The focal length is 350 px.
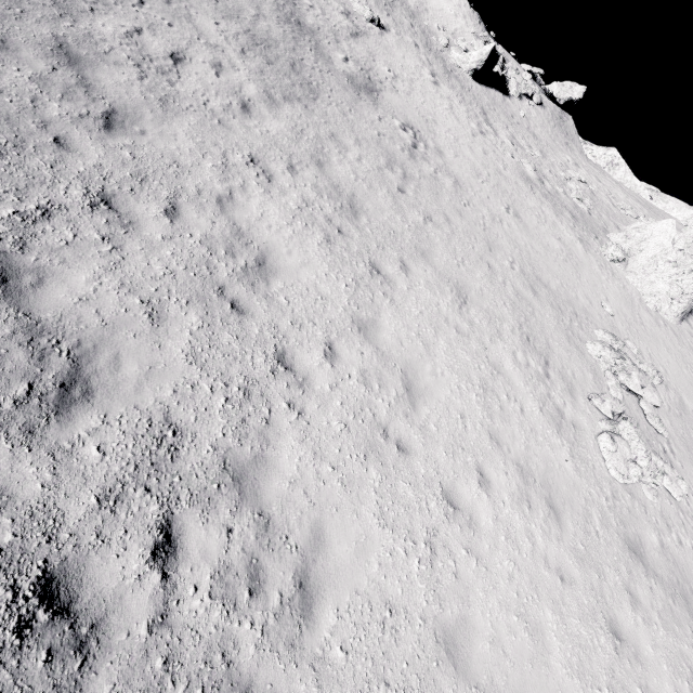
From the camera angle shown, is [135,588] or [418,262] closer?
[135,588]

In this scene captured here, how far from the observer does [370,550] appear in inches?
217

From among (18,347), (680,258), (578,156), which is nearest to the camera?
(18,347)

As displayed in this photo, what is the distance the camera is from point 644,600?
298 inches

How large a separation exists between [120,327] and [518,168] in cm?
2301

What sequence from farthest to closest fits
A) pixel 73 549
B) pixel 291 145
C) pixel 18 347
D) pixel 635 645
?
pixel 291 145 → pixel 635 645 → pixel 18 347 → pixel 73 549

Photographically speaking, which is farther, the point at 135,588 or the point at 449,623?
the point at 449,623

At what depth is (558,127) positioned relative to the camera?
3341cm

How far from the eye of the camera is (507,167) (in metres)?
19.7

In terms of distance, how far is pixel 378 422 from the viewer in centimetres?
682

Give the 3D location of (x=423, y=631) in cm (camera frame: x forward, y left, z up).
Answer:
(527, -118, -434)

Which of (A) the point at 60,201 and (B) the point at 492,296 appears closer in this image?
(A) the point at 60,201

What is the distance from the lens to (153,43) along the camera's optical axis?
906cm

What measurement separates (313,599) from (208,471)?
230 centimetres

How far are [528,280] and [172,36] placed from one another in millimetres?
13745

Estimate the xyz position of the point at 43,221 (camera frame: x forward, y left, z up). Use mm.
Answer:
(5309, 4637, 1916)

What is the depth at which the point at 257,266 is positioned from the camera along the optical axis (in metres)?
7.34

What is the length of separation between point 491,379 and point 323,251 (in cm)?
546

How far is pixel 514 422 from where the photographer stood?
868cm

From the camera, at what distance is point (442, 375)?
8.40 metres

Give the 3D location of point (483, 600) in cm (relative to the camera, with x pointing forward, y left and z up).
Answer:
(596, -236, -437)

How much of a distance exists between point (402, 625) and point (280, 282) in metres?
6.40

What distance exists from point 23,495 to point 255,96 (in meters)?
11.5
